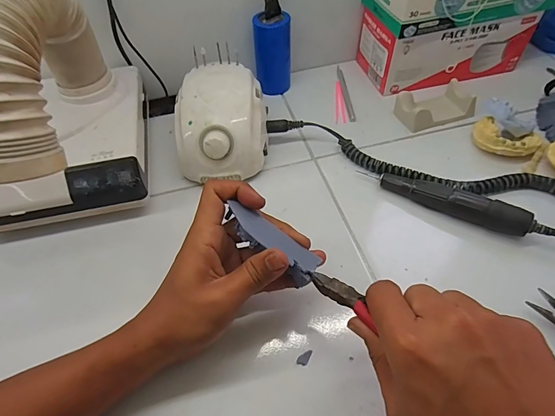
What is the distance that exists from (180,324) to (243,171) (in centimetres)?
20.6

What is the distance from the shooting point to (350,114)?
510mm

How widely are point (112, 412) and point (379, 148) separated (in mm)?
387

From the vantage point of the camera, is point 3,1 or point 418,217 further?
point 418,217

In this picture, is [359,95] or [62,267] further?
[359,95]

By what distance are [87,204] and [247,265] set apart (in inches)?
8.18

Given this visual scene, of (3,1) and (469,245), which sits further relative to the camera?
(469,245)

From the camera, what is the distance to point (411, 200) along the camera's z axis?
0.414 m

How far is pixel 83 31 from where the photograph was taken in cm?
37.2

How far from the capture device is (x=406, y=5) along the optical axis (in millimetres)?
435

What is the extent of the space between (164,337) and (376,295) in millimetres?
155

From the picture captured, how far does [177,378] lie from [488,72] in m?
0.557

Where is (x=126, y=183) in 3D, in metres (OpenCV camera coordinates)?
(-0.158, -0.025, 0.381)

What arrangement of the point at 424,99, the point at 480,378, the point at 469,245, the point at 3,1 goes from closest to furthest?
1. the point at 480,378
2. the point at 3,1
3. the point at 469,245
4. the point at 424,99

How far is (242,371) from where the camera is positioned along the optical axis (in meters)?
0.315

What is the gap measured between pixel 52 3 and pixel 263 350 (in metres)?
0.334

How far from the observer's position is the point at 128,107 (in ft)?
1.419

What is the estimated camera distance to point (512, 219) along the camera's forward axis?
368mm

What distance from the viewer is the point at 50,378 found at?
257 millimetres

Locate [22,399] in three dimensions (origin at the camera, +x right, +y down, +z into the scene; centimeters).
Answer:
(-17.5, 13.2, 24.4)

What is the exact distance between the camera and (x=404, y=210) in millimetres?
409

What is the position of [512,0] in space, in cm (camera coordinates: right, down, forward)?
(27.5, -24.4, 46.1)

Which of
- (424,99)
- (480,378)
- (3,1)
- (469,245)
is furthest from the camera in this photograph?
(424,99)
